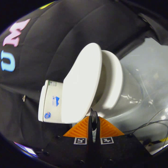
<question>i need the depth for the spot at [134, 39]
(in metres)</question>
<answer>0.446 metres</answer>
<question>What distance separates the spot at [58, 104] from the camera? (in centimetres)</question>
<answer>50.1 centimetres</answer>
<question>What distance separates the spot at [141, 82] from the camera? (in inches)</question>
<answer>13.5 inches</answer>
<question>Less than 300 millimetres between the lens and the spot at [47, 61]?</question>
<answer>No</answer>
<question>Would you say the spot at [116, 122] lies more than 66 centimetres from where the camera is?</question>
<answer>No</answer>
